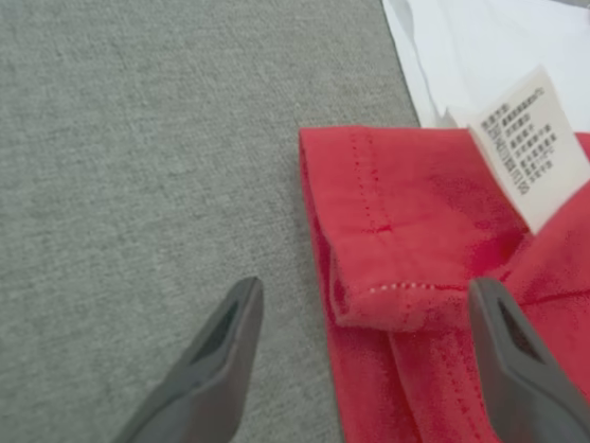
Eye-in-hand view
the spot at (71, 85) / the spot at (340, 158) distance (centimeters)	7
the spot at (416, 338) distance from viewpoint (centimeters)	11
measured distance the spot at (336, 403) to the spot at (226, 279) (centimeters)	4
point-to-point distance the spot at (433, 198)–the spot at (302, 424) (centimeters)	6
